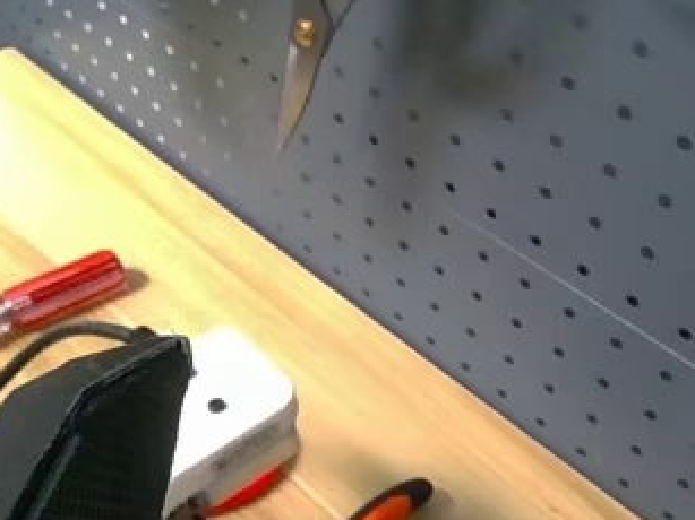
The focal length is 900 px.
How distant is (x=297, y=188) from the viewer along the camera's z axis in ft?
1.630

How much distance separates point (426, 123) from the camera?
388 mm

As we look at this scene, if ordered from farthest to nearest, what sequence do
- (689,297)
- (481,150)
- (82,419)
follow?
(481,150), (689,297), (82,419)

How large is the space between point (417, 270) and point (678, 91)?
7.37 inches

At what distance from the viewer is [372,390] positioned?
459 millimetres

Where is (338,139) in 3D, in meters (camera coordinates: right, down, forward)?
(-0.004, -0.060, 0.446)

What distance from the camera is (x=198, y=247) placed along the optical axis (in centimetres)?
53.8

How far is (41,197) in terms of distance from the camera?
0.573 meters

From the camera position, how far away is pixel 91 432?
7.7 cm

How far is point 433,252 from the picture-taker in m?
0.430

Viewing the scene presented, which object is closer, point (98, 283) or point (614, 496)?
point (614, 496)

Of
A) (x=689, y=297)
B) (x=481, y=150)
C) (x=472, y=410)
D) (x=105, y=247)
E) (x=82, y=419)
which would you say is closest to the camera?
(x=82, y=419)

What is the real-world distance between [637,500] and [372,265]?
179mm

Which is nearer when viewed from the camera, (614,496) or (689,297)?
(689,297)

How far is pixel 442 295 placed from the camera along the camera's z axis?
1.446 ft

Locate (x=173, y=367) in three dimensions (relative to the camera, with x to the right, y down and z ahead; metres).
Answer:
(-0.019, 0.012, 0.099)

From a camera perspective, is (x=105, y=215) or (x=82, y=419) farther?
(x=105, y=215)

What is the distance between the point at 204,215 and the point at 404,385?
17.9cm

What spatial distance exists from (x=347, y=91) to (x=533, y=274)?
0.122 metres

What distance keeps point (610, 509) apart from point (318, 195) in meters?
0.219

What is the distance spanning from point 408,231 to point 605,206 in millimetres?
126

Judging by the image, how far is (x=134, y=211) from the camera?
0.563 m

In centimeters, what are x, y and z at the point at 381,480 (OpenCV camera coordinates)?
(1.7, 10.4, 41.8)
